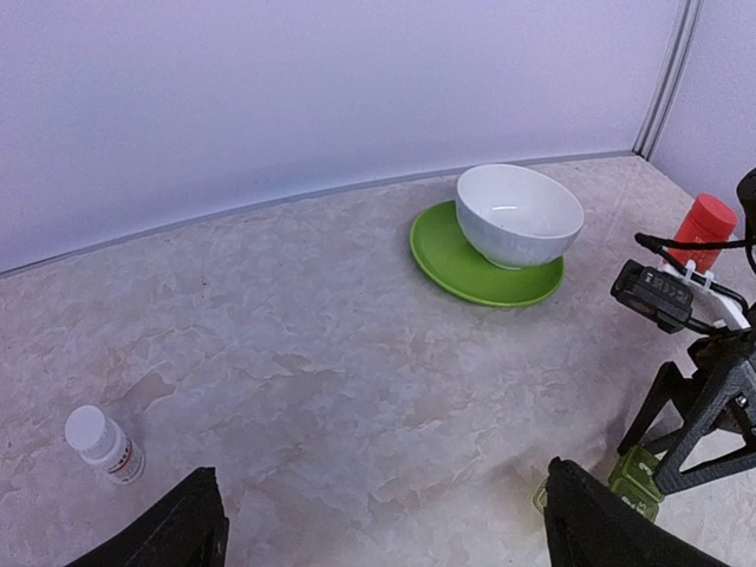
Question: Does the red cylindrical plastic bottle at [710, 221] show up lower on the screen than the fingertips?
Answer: no

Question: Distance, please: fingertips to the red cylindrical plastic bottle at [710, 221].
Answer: 15.6 in

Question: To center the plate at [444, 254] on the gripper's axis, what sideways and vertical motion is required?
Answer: 2.4 in to the right and 2.2 in down

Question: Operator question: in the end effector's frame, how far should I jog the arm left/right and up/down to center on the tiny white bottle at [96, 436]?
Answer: 6.3 in to the left and 2.8 in down

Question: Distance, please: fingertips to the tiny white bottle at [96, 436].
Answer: 7.4 in

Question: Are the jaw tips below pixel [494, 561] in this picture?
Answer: no

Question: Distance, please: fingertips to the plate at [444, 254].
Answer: 11.9 in

